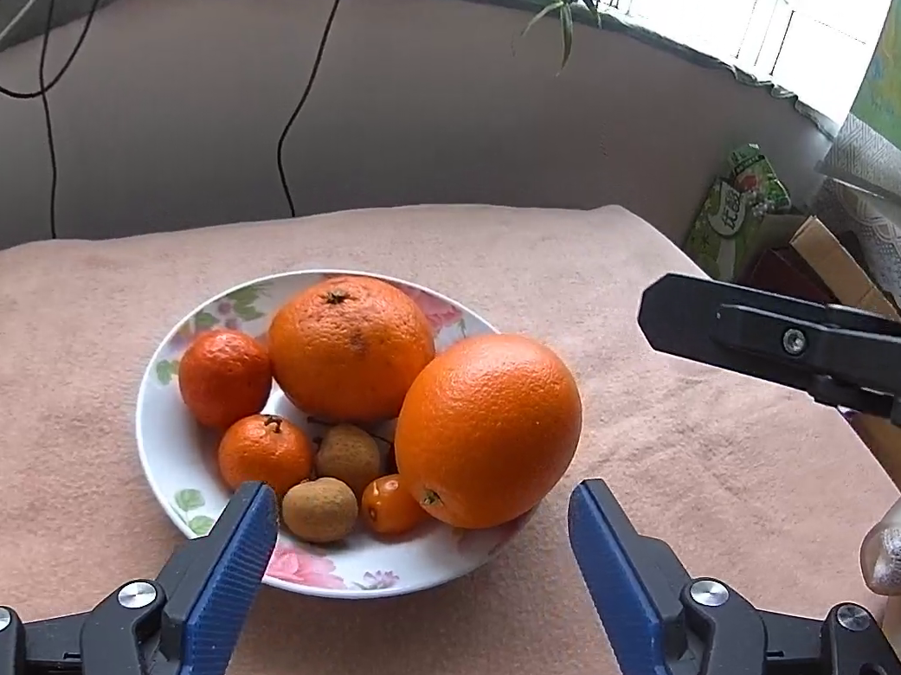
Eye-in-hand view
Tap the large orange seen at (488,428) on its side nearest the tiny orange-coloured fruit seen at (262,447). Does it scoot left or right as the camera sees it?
right
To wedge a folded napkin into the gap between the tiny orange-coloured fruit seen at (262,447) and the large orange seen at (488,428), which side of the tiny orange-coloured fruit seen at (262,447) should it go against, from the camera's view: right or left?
right
